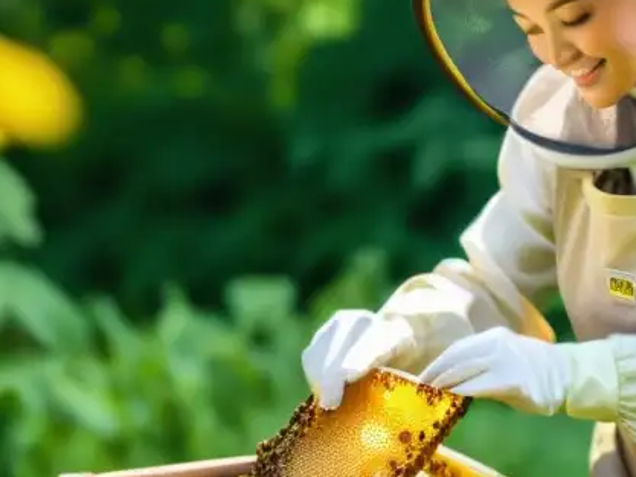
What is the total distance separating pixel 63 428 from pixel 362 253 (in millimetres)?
1088

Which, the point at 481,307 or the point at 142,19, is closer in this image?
the point at 481,307

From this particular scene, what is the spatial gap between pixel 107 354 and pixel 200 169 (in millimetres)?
1026

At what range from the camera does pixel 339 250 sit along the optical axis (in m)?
4.93

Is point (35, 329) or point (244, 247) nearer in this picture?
point (35, 329)

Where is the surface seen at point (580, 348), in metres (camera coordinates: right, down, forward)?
(0.28, 0.12, 1.97)

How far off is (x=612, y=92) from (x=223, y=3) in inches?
142

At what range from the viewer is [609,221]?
2.19 meters

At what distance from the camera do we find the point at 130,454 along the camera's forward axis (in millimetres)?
3879

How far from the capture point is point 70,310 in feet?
14.1

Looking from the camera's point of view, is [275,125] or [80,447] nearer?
[80,447]

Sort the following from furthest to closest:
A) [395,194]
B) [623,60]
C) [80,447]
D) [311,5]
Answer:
1. [311,5]
2. [395,194]
3. [80,447]
4. [623,60]

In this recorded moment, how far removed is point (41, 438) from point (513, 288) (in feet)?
5.61

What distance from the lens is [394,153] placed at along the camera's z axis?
4.88 metres

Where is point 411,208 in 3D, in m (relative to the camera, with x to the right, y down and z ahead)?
(0.24, -0.08, 4.75)

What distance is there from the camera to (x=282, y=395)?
13.3 ft

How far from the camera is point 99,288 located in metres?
5.73

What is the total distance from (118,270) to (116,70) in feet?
2.19

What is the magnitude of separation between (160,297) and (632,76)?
362 cm

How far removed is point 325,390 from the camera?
6.87ft

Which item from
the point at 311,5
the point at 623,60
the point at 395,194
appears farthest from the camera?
the point at 311,5

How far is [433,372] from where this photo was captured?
1.98 m

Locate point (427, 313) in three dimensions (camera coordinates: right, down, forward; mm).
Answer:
(137, 93, 2268)
